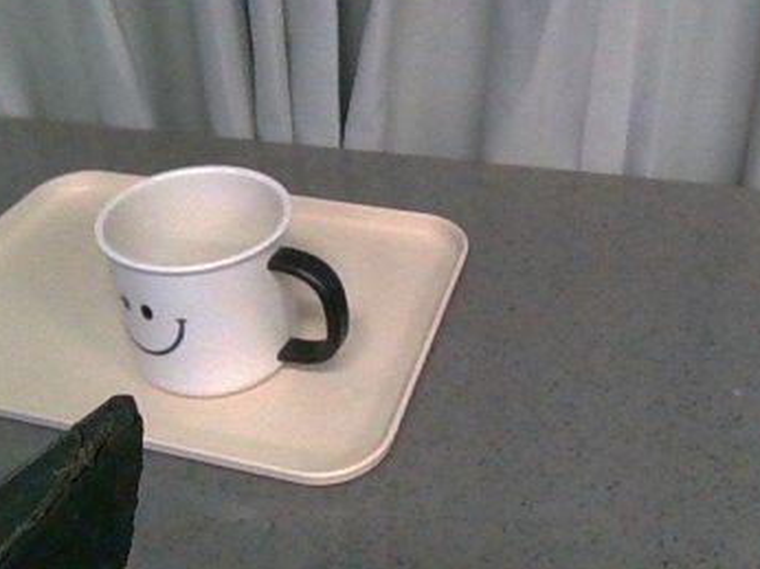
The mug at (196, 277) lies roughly 0.304 m from the fingertips.
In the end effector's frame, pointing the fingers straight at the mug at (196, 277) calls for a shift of 0.113 m left and 0.140 m down.
